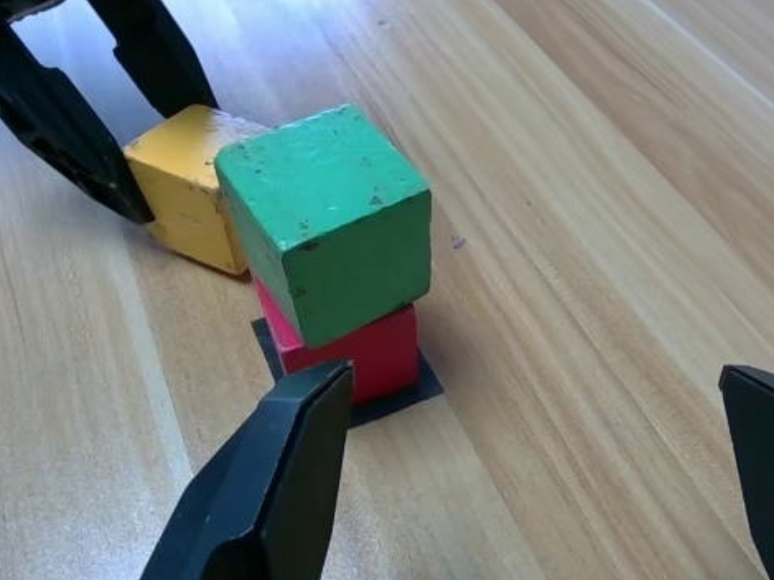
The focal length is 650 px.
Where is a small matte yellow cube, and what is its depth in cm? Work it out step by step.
Pixel: (172, 157)
Edge pixels: (179, 251), (199, 106)
Span in pixels = sqrt((199 - 179)^2 + (251 - 106)^2) = 146 px
True span ≈ 5.3 cm
Depth = focal length * true span / span in pixels = 650 * 5.3 / 146 = 23.6 cm
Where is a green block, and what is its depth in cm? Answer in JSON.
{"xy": [325, 201], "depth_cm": 15.4}
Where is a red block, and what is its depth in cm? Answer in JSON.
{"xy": [384, 346], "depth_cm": 19.4}
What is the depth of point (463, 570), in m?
0.185
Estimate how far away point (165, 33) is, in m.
0.229
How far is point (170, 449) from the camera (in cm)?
20.0
